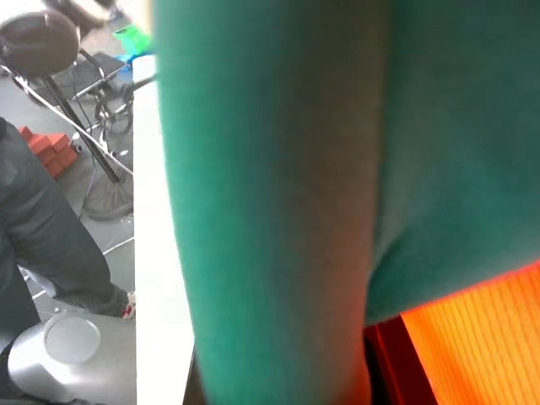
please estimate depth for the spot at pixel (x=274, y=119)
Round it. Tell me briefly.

From the lens, the spot at pixel (x=274, y=119) is about 6 cm away.

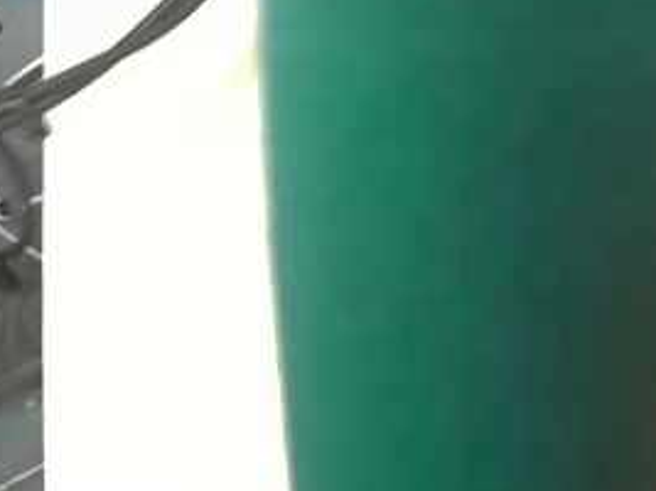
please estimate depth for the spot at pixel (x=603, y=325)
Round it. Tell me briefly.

From the lens, the spot at pixel (x=603, y=325) is about 5 cm away.

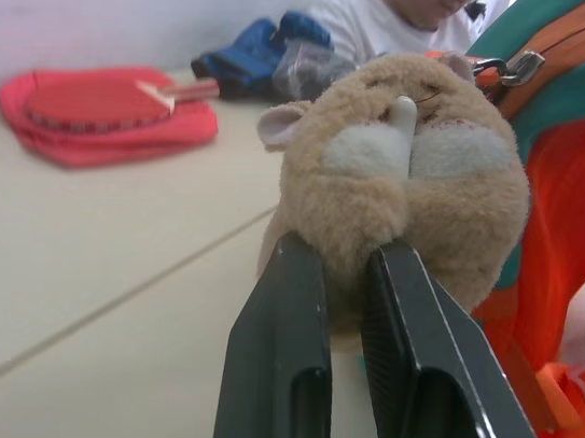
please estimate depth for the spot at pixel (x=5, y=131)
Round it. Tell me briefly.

From the lens, the spot at pixel (x=5, y=131) is about 47 cm away.

